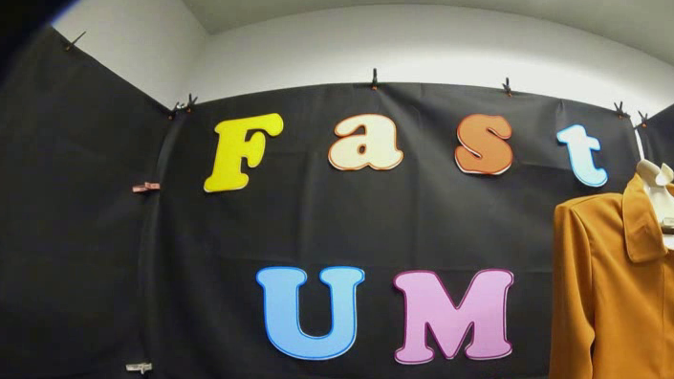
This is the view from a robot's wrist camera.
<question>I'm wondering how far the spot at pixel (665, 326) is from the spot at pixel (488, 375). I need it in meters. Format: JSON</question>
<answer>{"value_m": 0.629}</answer>
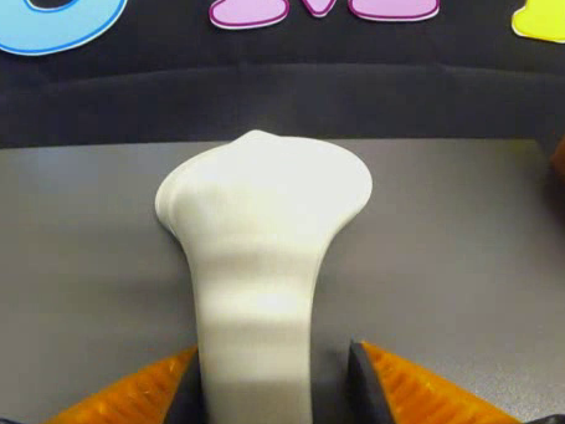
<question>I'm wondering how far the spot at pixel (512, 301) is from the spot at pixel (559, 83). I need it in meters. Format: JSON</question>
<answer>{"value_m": 0.728}</answer>
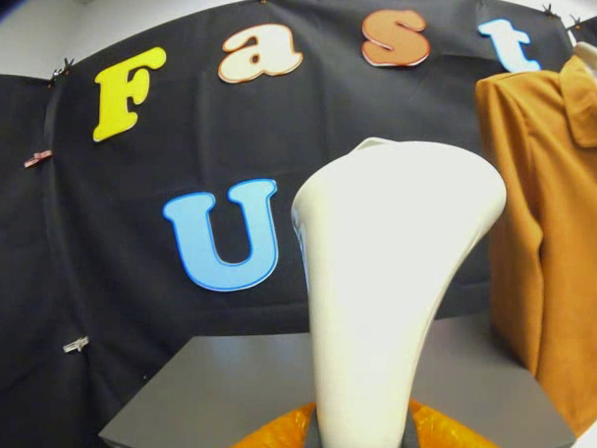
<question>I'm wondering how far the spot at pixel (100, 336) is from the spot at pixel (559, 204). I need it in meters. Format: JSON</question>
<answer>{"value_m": 1.329}</answer>
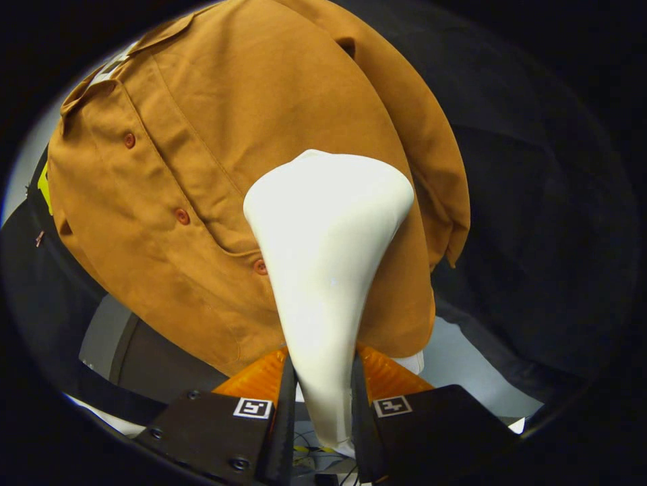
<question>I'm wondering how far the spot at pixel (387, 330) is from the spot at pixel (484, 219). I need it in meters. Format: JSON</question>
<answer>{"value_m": 0.540}</answer>
